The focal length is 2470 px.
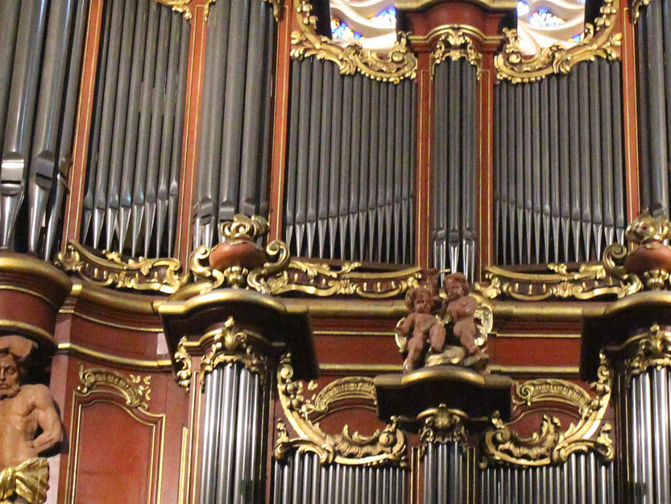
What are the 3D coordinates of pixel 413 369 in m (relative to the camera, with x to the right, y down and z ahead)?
(0.32, 0.48, 10.07)

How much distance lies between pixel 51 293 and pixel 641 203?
2.99 meters

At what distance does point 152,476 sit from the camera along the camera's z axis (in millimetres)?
11542

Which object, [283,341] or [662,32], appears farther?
[662,32]

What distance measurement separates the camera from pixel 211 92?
41.9ft

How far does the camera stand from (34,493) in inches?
440

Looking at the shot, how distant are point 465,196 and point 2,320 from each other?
2474 millimetres

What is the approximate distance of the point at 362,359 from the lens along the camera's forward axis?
1207 cm

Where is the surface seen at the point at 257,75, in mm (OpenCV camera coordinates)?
(-404, -915, 12861)

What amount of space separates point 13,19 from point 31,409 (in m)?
2.34

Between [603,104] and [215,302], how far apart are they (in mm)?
3200

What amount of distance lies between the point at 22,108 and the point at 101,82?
50cm

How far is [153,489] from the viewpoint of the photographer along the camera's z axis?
11.5 meters

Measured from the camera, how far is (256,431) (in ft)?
33.4

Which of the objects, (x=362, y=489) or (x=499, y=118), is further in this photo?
(x=499, y=118)

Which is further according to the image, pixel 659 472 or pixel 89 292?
pixel 89 292

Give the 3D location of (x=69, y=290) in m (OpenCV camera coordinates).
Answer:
(-1.25, 0.18, 11.76)

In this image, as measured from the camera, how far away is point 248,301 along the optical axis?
10418mm

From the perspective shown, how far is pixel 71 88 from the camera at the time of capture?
1258cm

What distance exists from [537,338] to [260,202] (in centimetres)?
156

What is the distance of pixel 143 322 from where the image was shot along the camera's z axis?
39.3 feet
